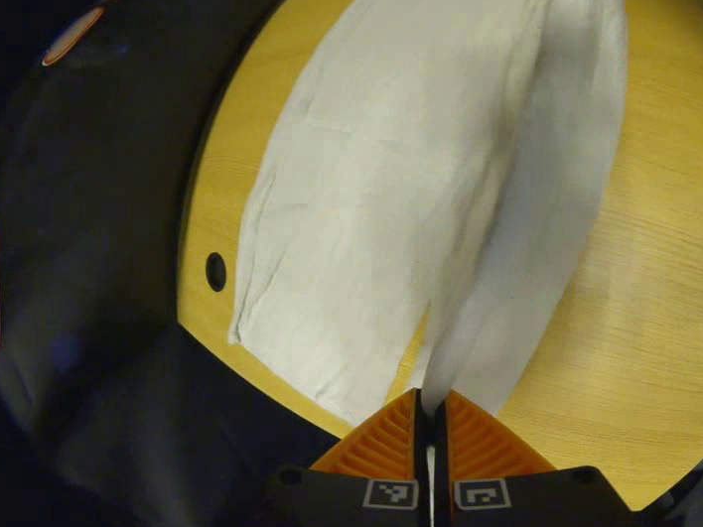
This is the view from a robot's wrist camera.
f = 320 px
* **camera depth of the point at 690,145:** 10.5 centimeters
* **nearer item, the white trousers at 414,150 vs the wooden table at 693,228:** the wooden table
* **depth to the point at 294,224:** 29.2 centimeters
